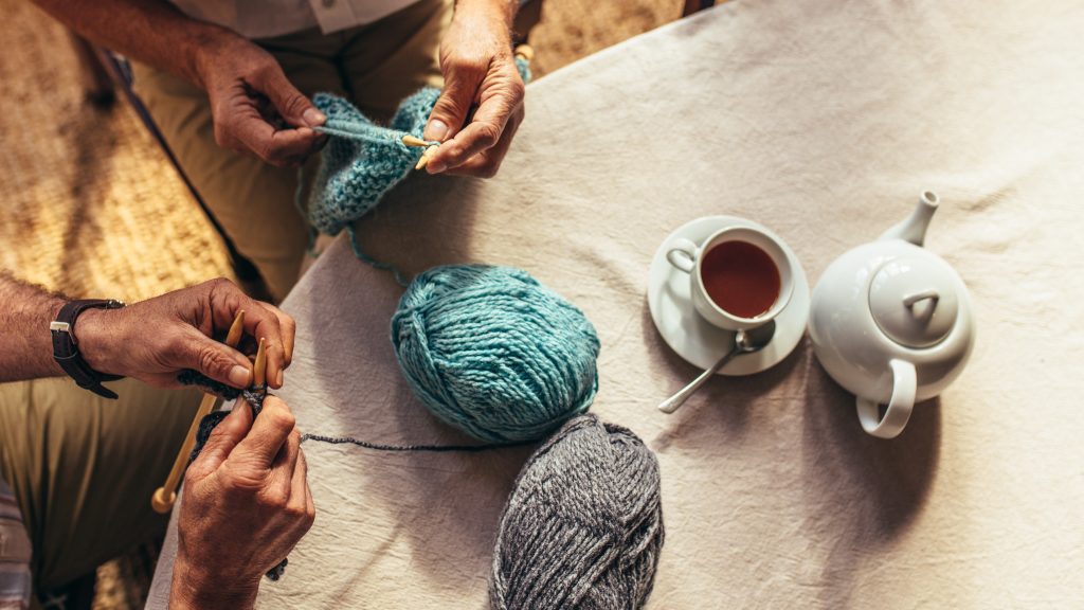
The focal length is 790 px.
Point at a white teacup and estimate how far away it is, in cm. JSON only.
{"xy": [699, 291], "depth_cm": 69.5}
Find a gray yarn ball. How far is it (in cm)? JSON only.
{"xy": [581, 523], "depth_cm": 61.2}
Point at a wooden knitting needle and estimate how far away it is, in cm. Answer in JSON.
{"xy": [190, 440], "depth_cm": 68.5}
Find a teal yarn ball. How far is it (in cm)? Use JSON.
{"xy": [495, 352], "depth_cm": 63.1}
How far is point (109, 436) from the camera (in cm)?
86.7
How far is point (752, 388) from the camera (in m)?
0.72
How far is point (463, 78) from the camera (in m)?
0.74
